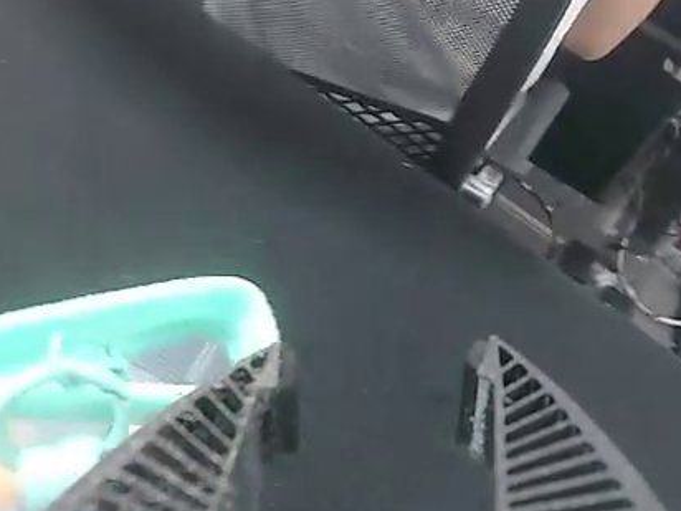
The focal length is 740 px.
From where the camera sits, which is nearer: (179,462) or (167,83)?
(179,462)

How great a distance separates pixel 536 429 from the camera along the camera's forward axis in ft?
0.368

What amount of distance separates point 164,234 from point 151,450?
0.318 metres

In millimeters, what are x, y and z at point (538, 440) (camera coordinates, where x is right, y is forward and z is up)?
(29, 109, -28)

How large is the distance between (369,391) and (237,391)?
27.6 cm

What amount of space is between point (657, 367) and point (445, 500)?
0.608ft

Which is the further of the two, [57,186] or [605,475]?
[57,186]

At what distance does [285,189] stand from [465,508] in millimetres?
213

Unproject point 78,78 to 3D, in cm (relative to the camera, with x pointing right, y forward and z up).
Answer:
(-15.8, 46.3, 10.7)

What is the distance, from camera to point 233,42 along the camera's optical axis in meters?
0.529

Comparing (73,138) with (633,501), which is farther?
(73,138)

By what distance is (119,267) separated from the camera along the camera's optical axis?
39.1 cm

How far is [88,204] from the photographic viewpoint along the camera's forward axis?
40.9cm

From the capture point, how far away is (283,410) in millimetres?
129

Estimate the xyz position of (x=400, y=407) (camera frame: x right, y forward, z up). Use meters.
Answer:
(0.032, 0.391, -0.080)

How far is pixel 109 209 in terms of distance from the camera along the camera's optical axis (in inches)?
16.20

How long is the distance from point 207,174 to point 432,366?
6.83 inches

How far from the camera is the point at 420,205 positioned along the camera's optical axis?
0.486 meters

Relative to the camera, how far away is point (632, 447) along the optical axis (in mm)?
420

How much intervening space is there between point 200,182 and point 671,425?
0.316 meters

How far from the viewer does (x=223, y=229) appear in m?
0.427
